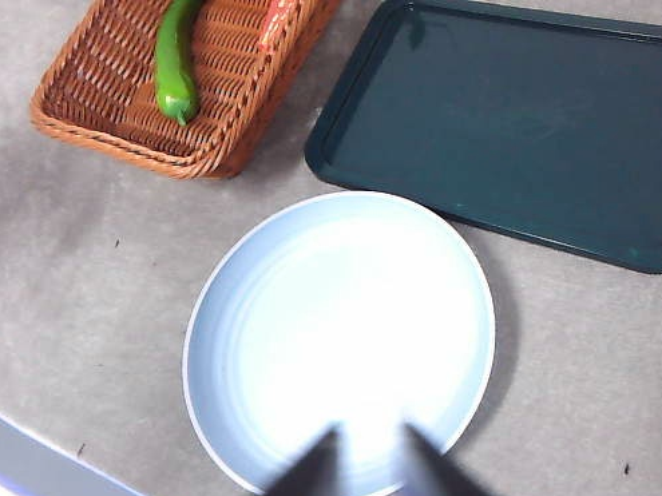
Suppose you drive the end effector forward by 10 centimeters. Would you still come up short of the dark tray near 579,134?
yes
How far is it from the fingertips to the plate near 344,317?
It's 26.3 centimeters.
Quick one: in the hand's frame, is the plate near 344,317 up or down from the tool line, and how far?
Move 6.9 centimeters down.
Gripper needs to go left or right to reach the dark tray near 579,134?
Right, as far as I can tell.
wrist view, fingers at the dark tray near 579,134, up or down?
Up.
